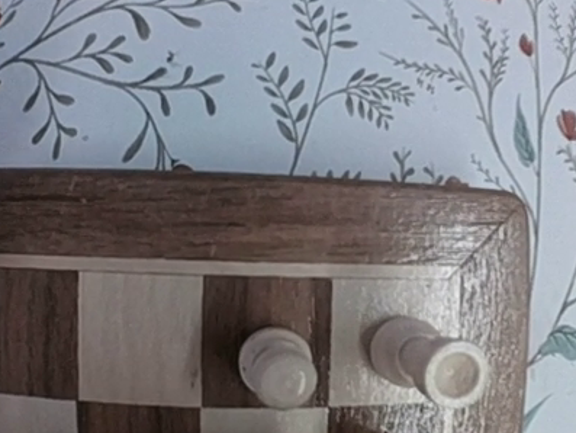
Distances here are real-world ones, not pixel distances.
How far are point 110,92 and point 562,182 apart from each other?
0.149 m

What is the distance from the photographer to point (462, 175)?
0.147 metres

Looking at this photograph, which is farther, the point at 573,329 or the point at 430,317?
the point at 573,329

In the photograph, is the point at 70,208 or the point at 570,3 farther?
the point at 570,3

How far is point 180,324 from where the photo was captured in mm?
108

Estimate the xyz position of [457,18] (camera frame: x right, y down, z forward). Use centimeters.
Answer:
(5.8, -6.8, 15.4)

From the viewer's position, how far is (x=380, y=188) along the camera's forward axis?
11.7cm

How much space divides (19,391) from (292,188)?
82mm

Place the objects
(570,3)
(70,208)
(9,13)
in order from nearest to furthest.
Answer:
(70,208), (9,13), (570,3)

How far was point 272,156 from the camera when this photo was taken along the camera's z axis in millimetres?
141

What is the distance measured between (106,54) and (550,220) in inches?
5.96

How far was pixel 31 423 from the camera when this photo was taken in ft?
0.330

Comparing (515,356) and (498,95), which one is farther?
(498,95)

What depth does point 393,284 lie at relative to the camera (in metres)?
0.115

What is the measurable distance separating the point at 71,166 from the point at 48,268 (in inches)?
1.56

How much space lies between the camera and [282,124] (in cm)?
14.3

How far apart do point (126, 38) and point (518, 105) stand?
12.9cm

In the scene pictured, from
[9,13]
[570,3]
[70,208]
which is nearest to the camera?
[70,208]

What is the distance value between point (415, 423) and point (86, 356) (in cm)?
8.1

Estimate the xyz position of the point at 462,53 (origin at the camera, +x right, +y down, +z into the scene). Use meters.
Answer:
(0.058, -0.055, 0.153)

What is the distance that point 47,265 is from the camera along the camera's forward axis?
0.106 meters

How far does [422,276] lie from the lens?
0.381 ft

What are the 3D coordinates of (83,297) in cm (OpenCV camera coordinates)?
(-4.7, 1.8, 10.6)
